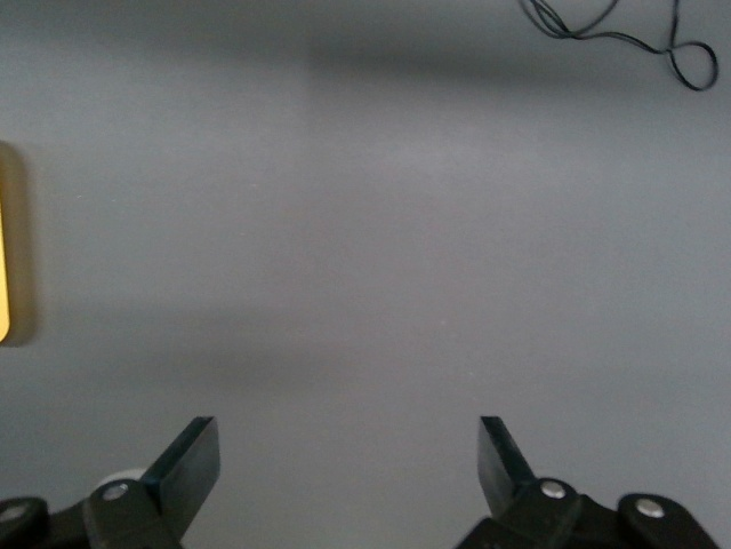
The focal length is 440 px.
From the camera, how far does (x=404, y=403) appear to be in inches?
24.62

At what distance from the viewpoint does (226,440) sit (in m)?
0.624

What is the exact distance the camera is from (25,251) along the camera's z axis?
564 millimetres

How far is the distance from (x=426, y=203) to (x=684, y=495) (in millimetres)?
606

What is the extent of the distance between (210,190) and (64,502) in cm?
50.0

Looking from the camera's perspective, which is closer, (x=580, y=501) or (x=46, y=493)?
(x=580, y=501)

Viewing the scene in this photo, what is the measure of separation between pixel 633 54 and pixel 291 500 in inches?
29.97

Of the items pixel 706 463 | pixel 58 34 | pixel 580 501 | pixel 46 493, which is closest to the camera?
pixel 580 501

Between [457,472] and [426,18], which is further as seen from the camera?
[457,472]

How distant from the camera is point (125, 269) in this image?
1.881 ft

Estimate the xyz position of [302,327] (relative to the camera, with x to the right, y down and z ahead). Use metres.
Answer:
(-0.090, 0.069, 0.598)

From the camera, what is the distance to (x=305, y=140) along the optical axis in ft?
1.816

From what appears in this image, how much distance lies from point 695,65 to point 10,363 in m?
0.977

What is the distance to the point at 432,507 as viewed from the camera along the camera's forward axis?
659 mm

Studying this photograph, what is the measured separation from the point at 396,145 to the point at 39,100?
439 millimetres

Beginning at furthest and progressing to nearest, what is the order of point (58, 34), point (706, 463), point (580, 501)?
point (706, 463) → point (58, 34) → point (580, 501)

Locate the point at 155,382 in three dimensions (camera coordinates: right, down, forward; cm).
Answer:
(-29.2, 14.6, 60.4)

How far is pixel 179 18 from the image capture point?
0.522m

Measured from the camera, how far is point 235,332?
59.5cm

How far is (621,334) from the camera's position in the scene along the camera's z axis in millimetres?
621

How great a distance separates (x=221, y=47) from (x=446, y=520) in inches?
28.47

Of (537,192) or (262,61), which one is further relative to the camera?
(537,192)

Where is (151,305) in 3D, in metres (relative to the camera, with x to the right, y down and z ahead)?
(-0.288, 0.039, 0.584)
